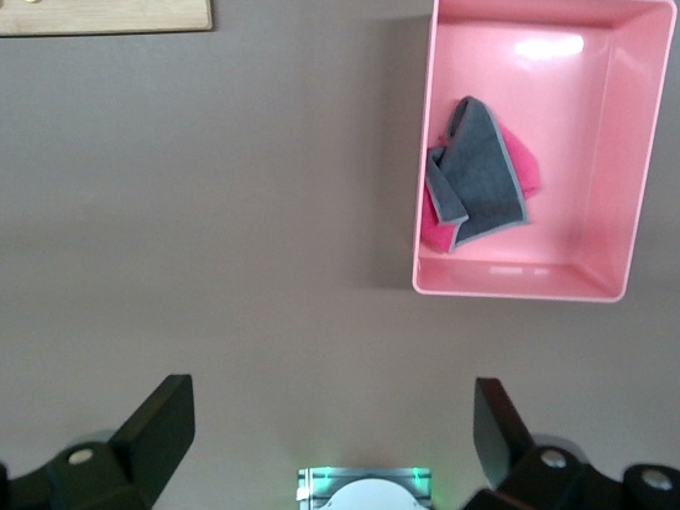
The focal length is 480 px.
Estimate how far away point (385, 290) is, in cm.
63.6
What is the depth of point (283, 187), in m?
0.604
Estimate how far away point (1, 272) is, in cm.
62.4
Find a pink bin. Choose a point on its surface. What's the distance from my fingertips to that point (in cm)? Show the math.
Where the fingertips would meet: at (338, 389), depth ~ 16.4 cm
Pink bin: at (566, 64), depth ~ 57.5 cm
Ahead = object depth - fingertip depth = 57.5 - 16.4 = 41.1 cm
Right of the fingertips ~ 24.8 cm
Down from the fingertips ~ -24.1 cm
Distance = sqrt(ahead**2 + right**2 + down**2) = sqrt(41.1**2 + 24.8**2 + (-24.1)**2) = 53.7 cm
